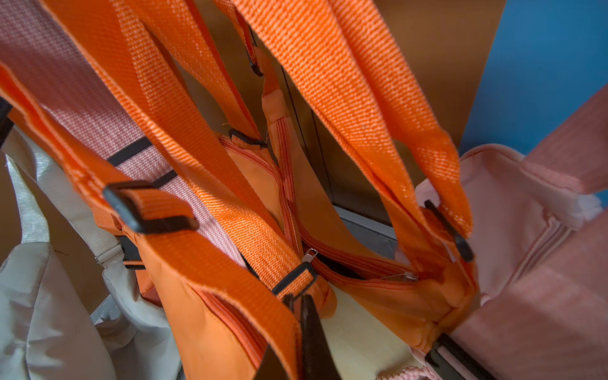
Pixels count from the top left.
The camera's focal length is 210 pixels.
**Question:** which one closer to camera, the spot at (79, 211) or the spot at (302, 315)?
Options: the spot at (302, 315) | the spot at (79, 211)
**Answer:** the spot at (302, 315)

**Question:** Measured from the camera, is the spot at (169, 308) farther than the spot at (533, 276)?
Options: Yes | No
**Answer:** Yes

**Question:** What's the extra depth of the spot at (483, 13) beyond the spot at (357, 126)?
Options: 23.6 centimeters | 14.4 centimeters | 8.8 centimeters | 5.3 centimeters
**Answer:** 8.8 centimeters

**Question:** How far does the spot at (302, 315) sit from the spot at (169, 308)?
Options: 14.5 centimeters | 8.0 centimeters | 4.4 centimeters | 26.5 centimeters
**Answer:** 14.5 centimeters

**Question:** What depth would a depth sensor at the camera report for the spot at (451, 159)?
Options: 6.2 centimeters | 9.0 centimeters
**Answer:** 9.0 centimeters

